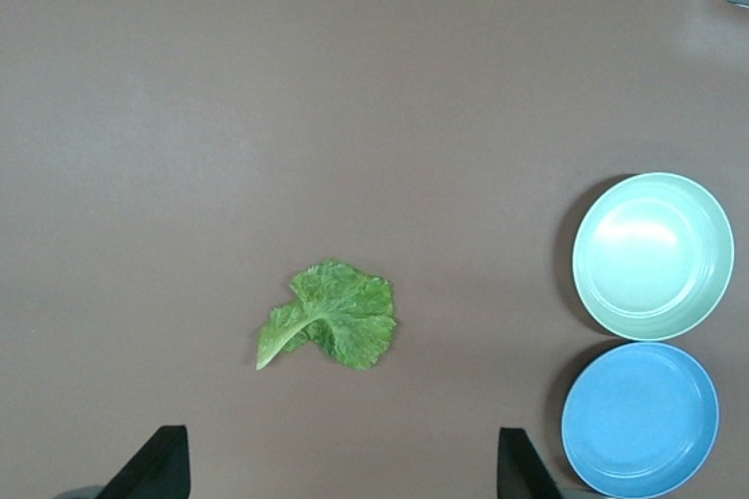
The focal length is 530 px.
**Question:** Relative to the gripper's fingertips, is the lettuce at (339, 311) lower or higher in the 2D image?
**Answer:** higher

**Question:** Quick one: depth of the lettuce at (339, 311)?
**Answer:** 0.606 metres

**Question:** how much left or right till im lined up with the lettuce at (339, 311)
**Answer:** 0.032 metres left

